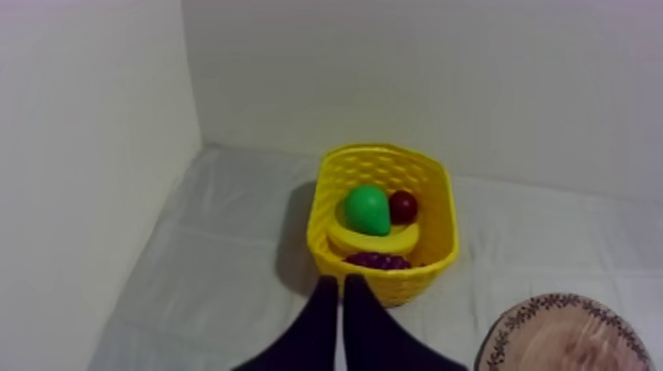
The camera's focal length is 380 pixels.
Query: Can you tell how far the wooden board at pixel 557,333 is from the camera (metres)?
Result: roughly 0.456 metres
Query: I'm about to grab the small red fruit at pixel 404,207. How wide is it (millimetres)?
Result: roughly 45 millimetres
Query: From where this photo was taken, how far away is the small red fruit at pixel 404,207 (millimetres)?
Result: roughly 598 millimetres
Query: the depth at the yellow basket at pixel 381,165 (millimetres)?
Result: roughly 614 millimetres
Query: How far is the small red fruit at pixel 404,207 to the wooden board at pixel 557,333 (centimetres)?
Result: roughly 31.5 centimetres
